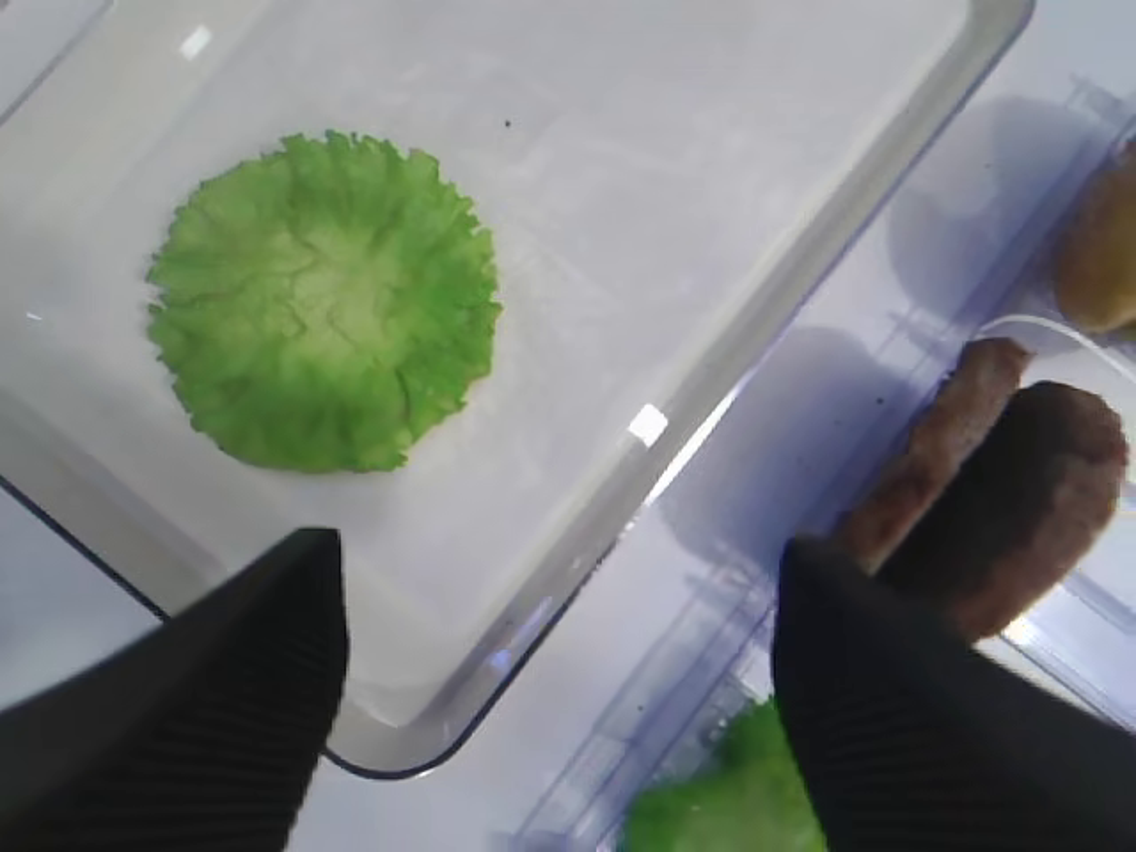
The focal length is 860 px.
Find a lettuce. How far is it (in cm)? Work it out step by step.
Position in the image: (325, 311)
Endpoints: (150, 307), (493, 296)
Size in the image = sqrt((493 - 150)^2 + (307 - 296)^2) = 343 px
True size: about 11.3 cm
Distance = focal length * true size / size in the image = 860 * 11.3 / 343 = 28.3 cm
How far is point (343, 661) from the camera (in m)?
0.122
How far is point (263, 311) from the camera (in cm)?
29.0
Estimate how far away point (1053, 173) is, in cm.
32.0
